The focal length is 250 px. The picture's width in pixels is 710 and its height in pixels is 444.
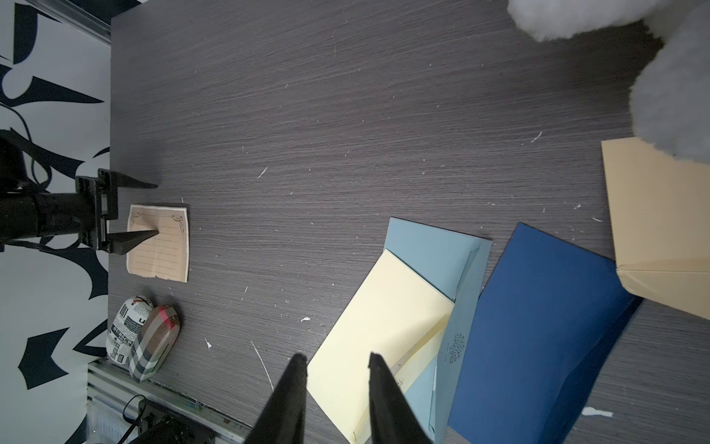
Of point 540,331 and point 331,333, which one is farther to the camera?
point 331,333

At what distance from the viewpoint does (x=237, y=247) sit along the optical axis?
403mm

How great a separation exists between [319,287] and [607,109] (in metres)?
0.345

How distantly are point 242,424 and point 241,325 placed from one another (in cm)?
15.3

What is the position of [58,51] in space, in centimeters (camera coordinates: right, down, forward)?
(-59.0, -33.6, 51.6)

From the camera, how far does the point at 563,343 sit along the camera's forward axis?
0.765ft

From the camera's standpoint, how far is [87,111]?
561 millimetres

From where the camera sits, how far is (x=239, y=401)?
402 millimetres

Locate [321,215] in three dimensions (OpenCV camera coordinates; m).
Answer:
(-0.029, -0.011, 0.341)

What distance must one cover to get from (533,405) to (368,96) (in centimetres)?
36.0

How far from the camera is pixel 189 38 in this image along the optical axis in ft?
1.471

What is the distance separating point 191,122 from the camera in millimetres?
445

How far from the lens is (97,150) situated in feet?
1.902

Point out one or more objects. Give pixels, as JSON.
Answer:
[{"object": "plush toy", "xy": [672, 96]}]

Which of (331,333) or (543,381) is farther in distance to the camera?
(331,333)

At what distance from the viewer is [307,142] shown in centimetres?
35.1

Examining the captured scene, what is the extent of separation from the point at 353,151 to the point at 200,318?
1.231ft

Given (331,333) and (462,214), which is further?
(331,333)
